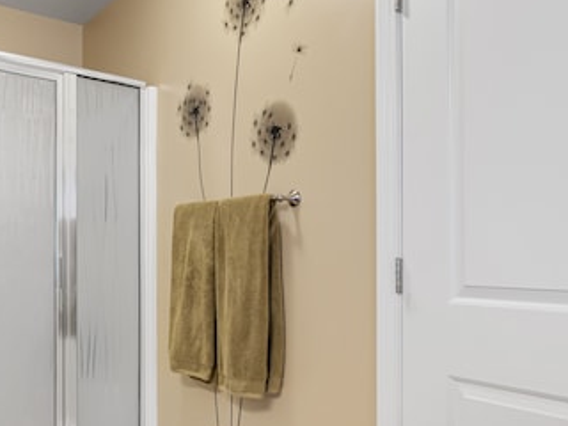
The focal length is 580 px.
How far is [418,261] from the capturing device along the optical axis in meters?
1.54

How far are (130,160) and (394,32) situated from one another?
4.62ft

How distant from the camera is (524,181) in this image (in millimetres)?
1343

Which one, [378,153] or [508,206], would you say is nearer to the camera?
[508,206]

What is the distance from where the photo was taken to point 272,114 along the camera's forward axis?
2002 mm

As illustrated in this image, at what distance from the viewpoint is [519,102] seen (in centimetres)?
136

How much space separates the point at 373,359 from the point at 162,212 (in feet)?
4.22

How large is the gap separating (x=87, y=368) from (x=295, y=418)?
3.34 feet

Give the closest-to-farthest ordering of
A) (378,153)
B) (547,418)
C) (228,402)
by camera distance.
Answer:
(547,418) → (378,153) → (228,402)

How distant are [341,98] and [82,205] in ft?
4.10

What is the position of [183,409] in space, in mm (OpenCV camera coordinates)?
(-425, 828, 2366)

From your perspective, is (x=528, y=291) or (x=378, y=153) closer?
(x=528, y=291)

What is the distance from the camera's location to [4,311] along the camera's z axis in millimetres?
2182

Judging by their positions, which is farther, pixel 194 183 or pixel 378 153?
pixel 194 183

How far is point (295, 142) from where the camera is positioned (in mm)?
1913

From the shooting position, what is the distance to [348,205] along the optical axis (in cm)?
174

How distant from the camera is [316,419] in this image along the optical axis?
1.80 metres

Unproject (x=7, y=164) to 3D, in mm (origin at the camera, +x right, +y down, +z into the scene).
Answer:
(-1093, -192, 2234)

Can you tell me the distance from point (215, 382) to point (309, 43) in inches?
48.8

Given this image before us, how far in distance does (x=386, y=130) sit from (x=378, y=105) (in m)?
0.07

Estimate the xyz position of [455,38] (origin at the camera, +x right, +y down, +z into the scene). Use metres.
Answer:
(0.41, -0.42, 1.49)

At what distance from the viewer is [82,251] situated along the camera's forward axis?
2.41 meters

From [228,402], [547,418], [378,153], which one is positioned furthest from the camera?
[228,402]
